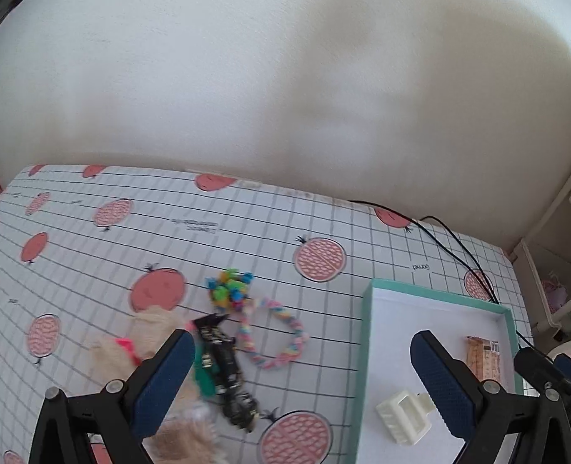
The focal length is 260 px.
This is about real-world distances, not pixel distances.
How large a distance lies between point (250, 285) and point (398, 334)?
0.175 meters

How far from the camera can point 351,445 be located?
6.13 inches

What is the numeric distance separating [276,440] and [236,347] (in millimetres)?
100

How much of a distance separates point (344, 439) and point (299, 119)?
1.421 feet

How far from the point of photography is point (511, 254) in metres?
0.430

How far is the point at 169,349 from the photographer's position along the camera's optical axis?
0.269ft

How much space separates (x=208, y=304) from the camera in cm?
25.8

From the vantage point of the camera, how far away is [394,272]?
1.017 ft

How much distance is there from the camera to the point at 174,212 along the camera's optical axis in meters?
0.348

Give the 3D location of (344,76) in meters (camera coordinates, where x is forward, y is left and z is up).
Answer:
(0.327, -0.084, 0.235)

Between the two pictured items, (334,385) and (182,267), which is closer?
(334,385)

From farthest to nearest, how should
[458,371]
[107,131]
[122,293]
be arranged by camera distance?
[107,131] → [122,293] → [458,371]

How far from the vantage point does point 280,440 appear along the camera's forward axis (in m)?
0.169

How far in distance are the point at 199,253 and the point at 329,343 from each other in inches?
7.32

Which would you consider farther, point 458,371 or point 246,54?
point 246,54

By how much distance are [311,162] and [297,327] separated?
0.981 feet

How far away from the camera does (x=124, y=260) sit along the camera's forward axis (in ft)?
0.930

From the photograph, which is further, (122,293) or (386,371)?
(122,293)

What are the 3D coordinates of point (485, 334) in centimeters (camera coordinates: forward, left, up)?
(24.6, -27.0, -13.1)

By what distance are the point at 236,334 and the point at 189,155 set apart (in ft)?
1.238

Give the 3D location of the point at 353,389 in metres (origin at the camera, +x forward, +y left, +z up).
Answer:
(0.207, -0.064, -0.151)

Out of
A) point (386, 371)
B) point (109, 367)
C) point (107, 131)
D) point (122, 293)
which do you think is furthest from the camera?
point (107, 131)

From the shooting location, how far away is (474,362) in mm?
207
